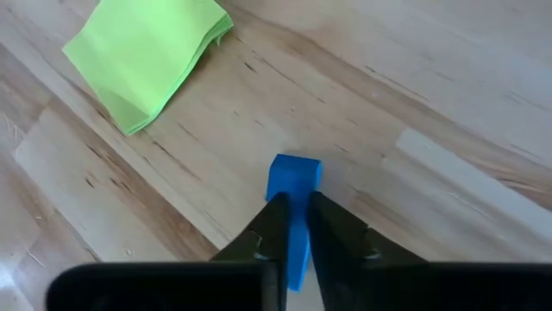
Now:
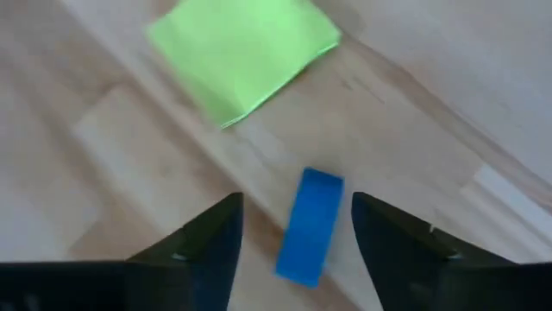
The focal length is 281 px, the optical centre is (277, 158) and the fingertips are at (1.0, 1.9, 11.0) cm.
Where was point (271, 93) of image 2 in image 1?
[175, 90]
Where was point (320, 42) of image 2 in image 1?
[209, 26]
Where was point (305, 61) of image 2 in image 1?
[198, 49]
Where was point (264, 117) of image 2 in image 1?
[176, 116]
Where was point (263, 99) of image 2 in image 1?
[169, 98]
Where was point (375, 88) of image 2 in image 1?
[282, 64]
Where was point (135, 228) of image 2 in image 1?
[67, 246]
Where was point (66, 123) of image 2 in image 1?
[8, 151]
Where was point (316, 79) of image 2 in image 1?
[222, 67]
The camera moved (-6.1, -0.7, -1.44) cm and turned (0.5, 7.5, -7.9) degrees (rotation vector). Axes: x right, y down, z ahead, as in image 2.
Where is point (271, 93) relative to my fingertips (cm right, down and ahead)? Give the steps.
Match in image 1: (175, 90)
Lens distortion: small
Corrected for the turn = (175, 90) rotated by (-0.5, -7.5, 7.9) degrees = (142, 72)
Shift in x = 142 - 271 = -129 px
Pixels from centre = 142 - 277 = -135 px
Depth = (focal length * move right - pixels from centre * move ahead) / shift = (281 * (-6.1) - (-135) * (-1.44)) / (-129) = (-1714.1 - 194.4) / (-129) = -1908.5 / (-129) = 14.8 cm
Right of the camera = (x - centre x) * depth / focal length = (271 - 277) * 14.8 / 281 = -0.3 cm
Down from the camera = (y - centre y) * depth / focal length = (93 - 158) * 14.8 / 281 = -3.4 cm
From the fingertips = (right, down, depth) - fingertips = (-0.3, -3.4, 14.8) - (1.0, 1.9, 11.0) = (-1.3, -5.3, 3.8) cm
Between the fingers? no
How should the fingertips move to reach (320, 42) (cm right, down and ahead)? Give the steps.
Match in image 1: (209, 26)
Lens distortion: small
Corrected for the turn = (209, 26) rotated by (-0.5, -7.5, 7.9) degrees = (189, 13)
Shift in x = 189 - 320 = -131 px
Pixels from centre = 189 - 277 = -88 px
Depth = (focal length * move right - pixels from centre * move ahead) / shift = (281 * (-6.1) - (-88) * (-1.44)) / (-131) = (-1714.1 - 126.72) / (-131) = -1840.82 / (-131) = 14.1 cm
Right of the camera = (x - centre x) * depth / focal length = (320 - 277) * 14.1 / 281 = 2.2 cm
Down from the camera = (y - centre y) * depth / focal length = (42 - 158) * 14.1 / 281 = -5.8 cm
From the fingertips = (right, down, depth) - fingertips = (2.2, -5.8, 14.1) - (1.0, 1.9, 11.0) = (1.2, -7.7, 3.1) cm
Between the fingers? no
